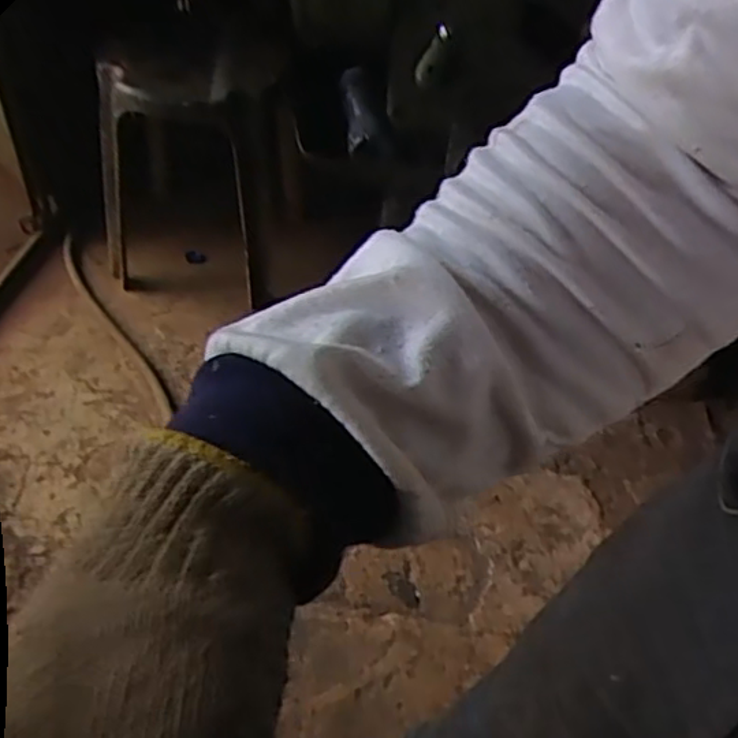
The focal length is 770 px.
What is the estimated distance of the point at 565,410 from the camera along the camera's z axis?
251 millimetres

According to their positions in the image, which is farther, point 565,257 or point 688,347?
point 688,347

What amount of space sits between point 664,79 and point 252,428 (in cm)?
15.6

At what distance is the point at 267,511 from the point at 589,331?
0.114 m

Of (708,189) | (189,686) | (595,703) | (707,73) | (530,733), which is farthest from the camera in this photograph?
(530,733)

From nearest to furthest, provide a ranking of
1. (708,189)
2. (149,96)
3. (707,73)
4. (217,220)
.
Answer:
(707,73)
(708,189)
(149,96)
(217,220)

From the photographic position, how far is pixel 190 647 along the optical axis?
0.172 meters

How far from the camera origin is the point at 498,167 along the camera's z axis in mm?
250

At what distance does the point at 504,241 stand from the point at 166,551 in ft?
0.433

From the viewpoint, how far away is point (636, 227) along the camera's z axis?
0.237 meters

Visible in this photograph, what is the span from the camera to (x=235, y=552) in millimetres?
195

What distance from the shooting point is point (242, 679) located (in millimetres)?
173

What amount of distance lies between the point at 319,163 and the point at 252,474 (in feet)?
3.472

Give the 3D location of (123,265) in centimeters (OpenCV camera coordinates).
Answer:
(-44.2, -18.6, 139.5)

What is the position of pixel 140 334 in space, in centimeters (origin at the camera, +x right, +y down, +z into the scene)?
(-39.8, -6.1, 134.7)

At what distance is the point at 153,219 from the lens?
1339 millimetres

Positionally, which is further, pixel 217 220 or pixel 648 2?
pixel 217 220

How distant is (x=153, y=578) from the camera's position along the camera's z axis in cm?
18.0

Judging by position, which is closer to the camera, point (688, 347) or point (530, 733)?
point (688, 347)

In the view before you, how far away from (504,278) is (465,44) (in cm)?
80.7

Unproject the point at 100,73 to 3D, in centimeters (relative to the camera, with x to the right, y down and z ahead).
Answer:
(-40.6, -44.8, 117.1)

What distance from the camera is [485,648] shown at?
105.5 centimetres

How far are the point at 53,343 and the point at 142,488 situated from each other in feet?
3.943
